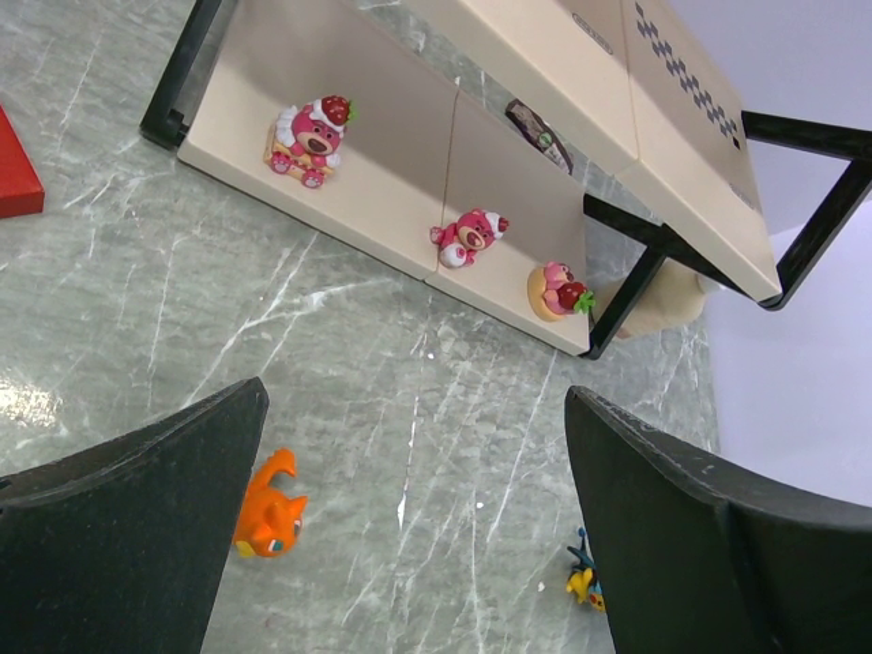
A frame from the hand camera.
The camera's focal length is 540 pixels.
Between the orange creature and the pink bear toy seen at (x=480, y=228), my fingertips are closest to the orange creature.
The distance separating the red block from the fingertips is 28.9 cm.
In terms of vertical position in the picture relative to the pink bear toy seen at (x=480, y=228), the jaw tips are further down.
